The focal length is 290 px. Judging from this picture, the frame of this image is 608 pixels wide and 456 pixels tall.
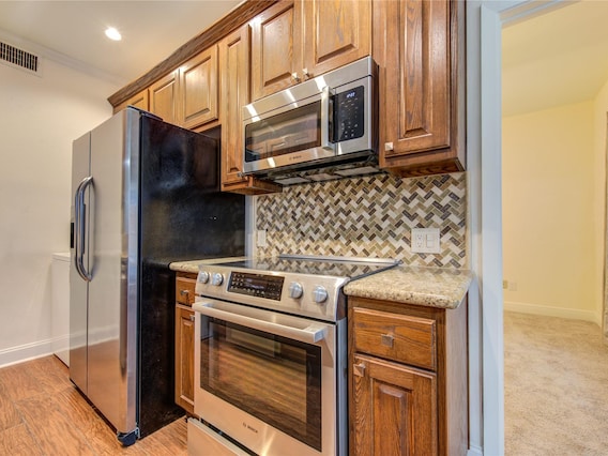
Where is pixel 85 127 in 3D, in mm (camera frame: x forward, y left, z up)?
(2859, 2213, 1011)

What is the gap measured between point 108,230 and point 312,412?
4.65ft

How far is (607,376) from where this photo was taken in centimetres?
238

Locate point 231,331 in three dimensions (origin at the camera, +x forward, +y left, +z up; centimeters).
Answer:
(133, 33, -47)

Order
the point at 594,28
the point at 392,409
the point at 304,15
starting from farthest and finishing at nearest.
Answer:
the point at 594,28 > the point at 304,15 > the point at 392,409

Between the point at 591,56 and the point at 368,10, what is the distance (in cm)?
283

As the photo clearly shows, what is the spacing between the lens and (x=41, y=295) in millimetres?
2574

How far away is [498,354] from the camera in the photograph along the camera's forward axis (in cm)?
137

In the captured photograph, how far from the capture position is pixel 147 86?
259cm

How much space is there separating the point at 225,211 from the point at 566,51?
130 inches

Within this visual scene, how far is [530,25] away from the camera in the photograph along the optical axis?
7.62 ft

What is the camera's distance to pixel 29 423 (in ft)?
5.37

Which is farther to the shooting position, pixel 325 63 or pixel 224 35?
pixel 224 35

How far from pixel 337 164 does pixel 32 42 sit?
3062 millimetres

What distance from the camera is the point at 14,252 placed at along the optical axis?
2434 millimetres

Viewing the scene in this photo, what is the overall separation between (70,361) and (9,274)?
1114mm

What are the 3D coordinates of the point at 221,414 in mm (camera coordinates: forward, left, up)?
(1348, 388, -868)

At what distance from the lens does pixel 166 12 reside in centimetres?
218

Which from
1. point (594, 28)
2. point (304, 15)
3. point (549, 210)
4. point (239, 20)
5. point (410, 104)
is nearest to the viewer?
point (410, 104)

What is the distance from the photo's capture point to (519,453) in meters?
1.54

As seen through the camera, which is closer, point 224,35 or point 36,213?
point 224,35

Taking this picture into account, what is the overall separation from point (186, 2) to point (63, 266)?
2303 mm
